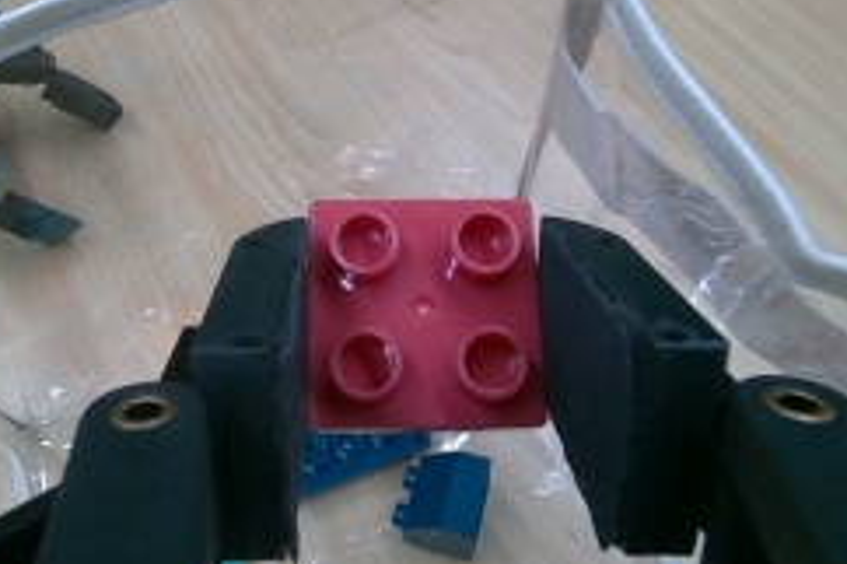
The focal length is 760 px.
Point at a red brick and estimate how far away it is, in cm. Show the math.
Position in the image: (428, 317)
Endpoints: (427, 201), (427, 429)
Span in the image = 429 - 201 = 228 px
True span ≈ 3.2 cm
Depth = focal length · true span / span in the image = 760 · 3.2 / 228 = 10.7 cm
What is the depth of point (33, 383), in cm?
35.1
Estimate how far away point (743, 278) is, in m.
0.191
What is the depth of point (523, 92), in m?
0.434
